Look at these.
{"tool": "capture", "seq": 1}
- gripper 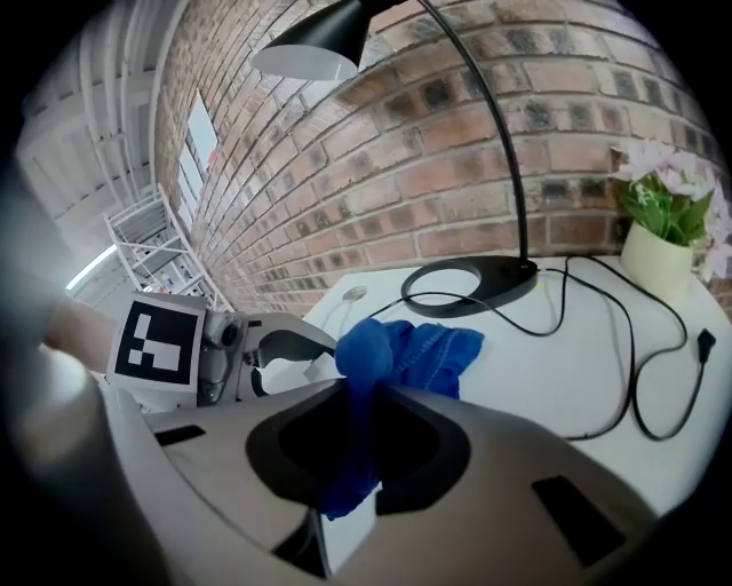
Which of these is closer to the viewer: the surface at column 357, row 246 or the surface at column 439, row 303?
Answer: The surface at column 439, row 303 is the nearer one.
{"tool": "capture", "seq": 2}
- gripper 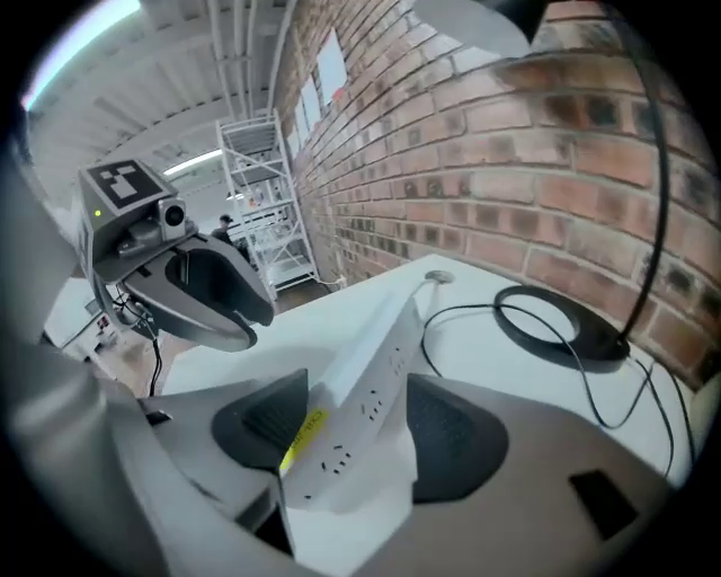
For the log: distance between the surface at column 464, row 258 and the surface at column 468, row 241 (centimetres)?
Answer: It's about 4.0 cm.
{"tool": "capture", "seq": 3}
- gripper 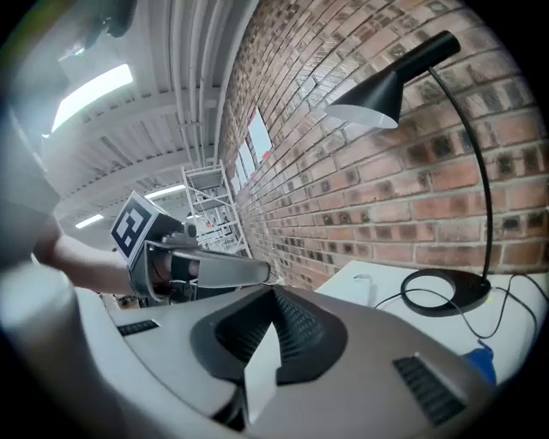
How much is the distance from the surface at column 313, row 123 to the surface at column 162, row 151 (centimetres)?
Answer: Close to 322.7 cm.
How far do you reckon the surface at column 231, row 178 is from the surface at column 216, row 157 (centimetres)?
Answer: I'd say 113.8 cm.
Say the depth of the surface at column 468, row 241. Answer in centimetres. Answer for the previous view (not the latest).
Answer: It's about 31.7 cm away.
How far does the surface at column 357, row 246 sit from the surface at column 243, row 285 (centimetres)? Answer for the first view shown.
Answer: The distance is about 96.7 cm.
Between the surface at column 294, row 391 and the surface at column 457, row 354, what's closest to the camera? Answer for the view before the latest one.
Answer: That would be the surface at column 294, row 391.
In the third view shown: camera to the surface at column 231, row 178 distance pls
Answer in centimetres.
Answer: About 169.4 cm from the camera.
